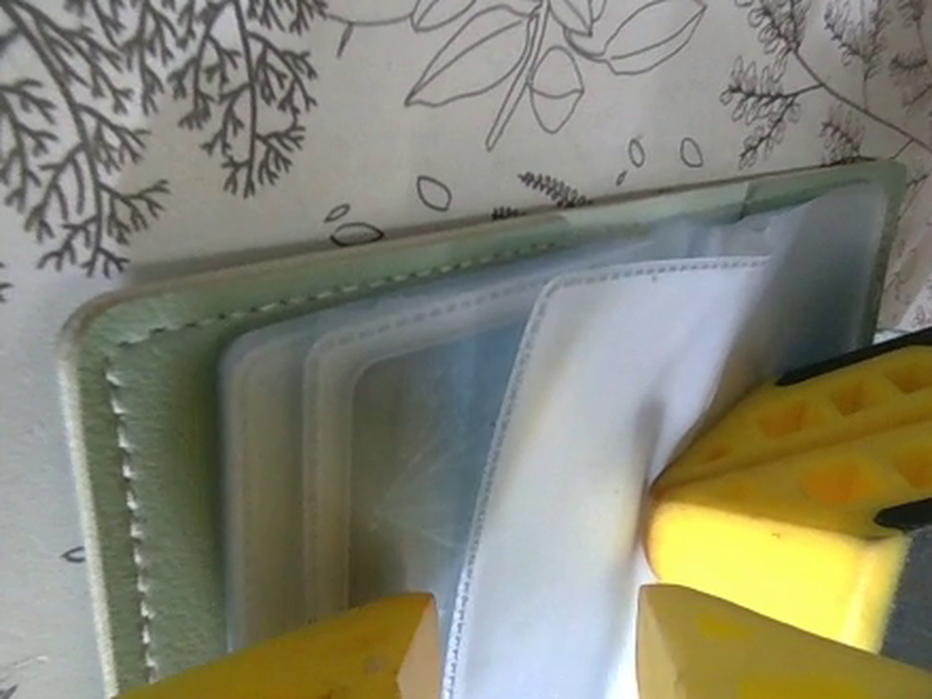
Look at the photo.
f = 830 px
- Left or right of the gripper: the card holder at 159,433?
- Left
